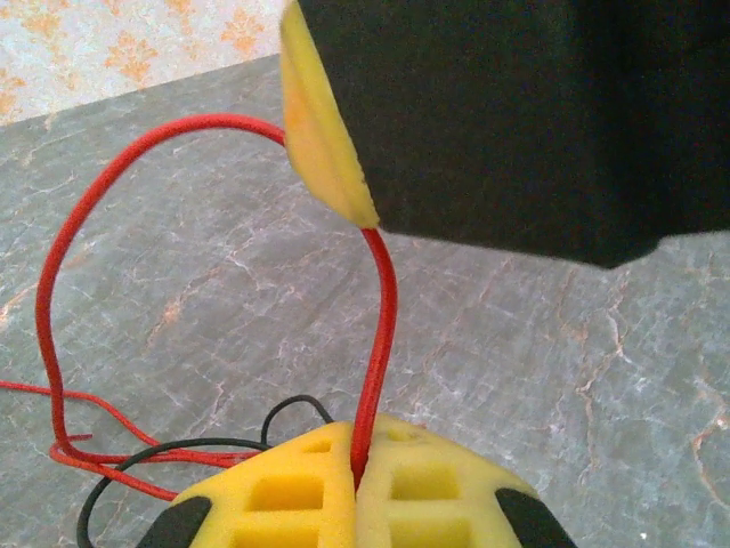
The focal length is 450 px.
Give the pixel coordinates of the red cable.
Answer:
[384, 301]

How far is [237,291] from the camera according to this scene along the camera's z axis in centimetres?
32.7

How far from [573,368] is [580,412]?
3.1 centimetres

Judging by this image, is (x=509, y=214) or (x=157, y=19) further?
(x=157, y=19)

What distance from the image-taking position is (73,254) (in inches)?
13.60

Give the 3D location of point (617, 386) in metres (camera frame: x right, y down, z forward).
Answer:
(0.165, 0.071, 0.284)

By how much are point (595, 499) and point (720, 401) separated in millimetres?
117

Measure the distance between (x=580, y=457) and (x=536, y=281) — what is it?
13.6 cm

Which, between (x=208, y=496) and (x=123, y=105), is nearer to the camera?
(x=208, y=496)

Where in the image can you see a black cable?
(129, 458)

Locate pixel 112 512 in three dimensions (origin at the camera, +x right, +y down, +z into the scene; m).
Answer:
(-0.125, 0.120, 0.225)

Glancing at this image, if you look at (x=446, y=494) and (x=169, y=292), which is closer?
(x=446, y=494)

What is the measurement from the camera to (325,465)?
0.234 ft

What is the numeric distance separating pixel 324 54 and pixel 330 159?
0.015 metres

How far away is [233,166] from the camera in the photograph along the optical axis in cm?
43.3

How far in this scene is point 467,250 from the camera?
36.5 centimetres

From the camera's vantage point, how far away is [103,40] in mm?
486

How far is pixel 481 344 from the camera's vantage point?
0.304 metres

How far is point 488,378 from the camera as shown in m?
0.286
